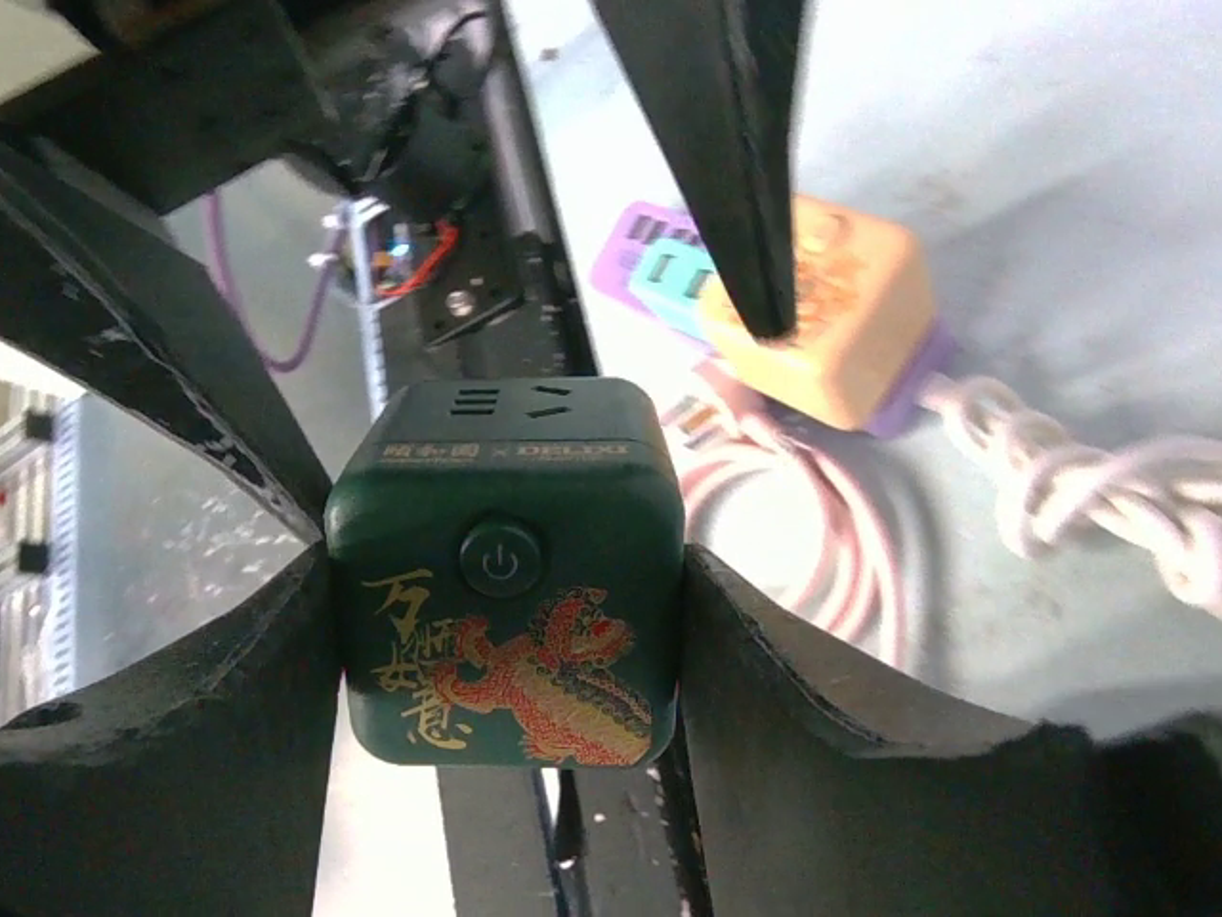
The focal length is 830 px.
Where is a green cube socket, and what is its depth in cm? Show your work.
Position in the image: (505, 505)
Endpoints: (335, 572), (680, 572)
Size in the image = 680 - 335 = 345 px
Actual size ≈ 5.3 cm
Distance = focal length * actual size / size in the image = 830 * 5.3 / 345 = 12.8 cm
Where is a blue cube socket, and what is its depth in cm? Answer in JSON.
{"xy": [673, 272], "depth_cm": 31.4}
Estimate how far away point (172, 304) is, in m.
0.127
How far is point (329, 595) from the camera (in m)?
0.124
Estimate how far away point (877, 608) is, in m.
0.314
